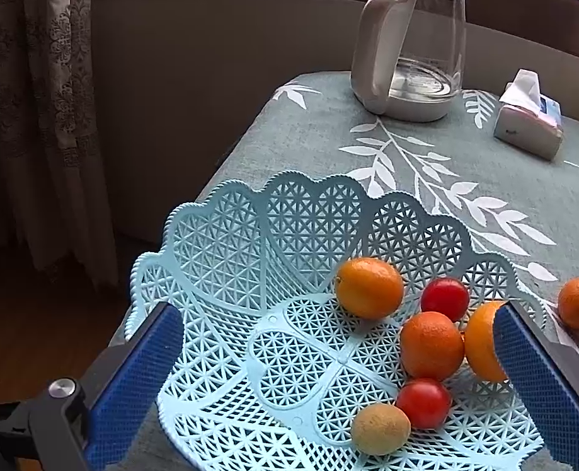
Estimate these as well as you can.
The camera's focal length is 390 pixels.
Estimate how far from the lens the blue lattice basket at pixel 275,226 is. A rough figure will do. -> 25 centimetres
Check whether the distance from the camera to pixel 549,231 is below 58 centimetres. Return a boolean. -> True
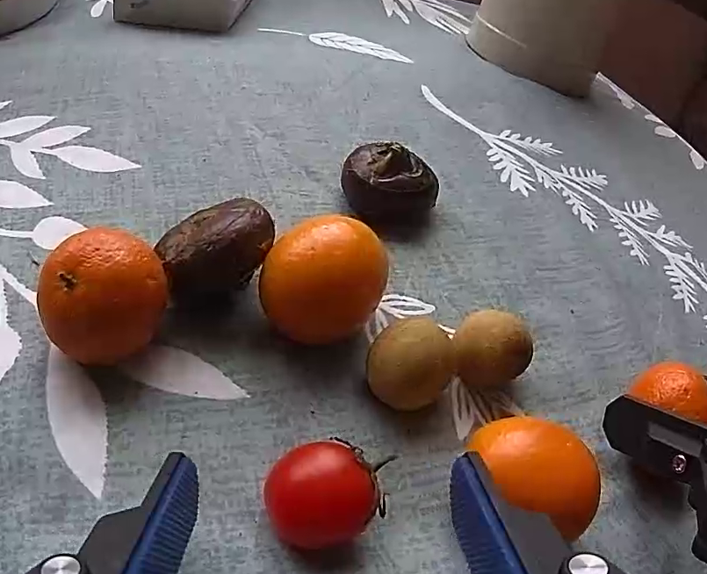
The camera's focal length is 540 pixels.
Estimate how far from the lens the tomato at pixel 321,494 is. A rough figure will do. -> 12 centimetres
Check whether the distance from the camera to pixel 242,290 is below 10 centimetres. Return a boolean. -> False
